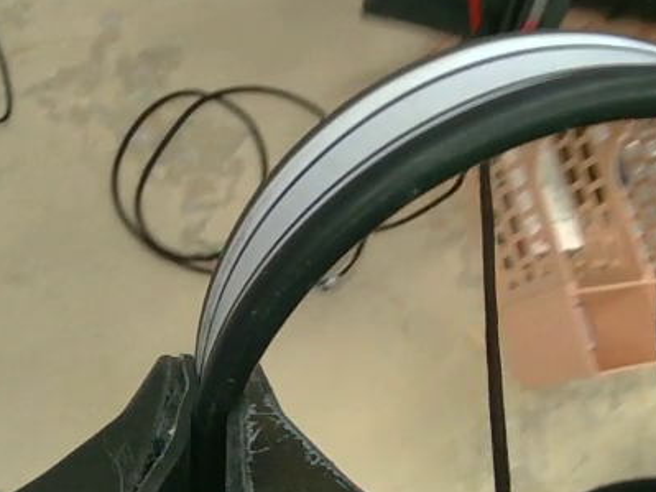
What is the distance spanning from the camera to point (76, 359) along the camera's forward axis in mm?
466

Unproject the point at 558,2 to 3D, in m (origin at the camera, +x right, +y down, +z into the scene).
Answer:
(0.119, -0.127, 0.383)

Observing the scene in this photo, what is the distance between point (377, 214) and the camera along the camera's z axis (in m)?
0.10

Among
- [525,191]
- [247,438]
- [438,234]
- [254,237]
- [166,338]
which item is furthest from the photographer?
[438,234]

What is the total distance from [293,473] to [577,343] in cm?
49.6

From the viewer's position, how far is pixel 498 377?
596 mm

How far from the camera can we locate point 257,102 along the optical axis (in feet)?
1.95

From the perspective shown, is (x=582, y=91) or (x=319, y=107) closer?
(x=582, y=91)

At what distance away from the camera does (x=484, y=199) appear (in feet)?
2.08

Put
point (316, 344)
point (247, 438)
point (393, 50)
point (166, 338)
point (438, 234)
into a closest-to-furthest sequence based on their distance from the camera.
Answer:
point (247, 438) → point (166, 338) → point (316, 344) → point (438, 234) → point (393, 50)

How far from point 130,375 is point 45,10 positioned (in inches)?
11.61

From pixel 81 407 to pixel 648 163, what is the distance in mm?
480

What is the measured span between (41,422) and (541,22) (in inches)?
15.14

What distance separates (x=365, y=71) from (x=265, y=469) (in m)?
0.60

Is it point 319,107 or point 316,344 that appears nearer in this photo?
point 316,344

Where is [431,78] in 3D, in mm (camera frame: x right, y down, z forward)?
(16, -27, 116)

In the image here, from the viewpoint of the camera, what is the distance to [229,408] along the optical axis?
0.10 meters

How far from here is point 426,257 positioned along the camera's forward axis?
61.4 cm

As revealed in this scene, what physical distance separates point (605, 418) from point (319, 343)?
10.79 inches

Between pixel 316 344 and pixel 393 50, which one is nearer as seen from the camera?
pixel 316 344

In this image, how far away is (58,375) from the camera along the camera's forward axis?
1.502 feet

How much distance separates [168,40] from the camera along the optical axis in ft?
1.89

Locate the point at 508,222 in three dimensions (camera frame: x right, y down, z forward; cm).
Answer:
(14.8, -1.9, 60.4)
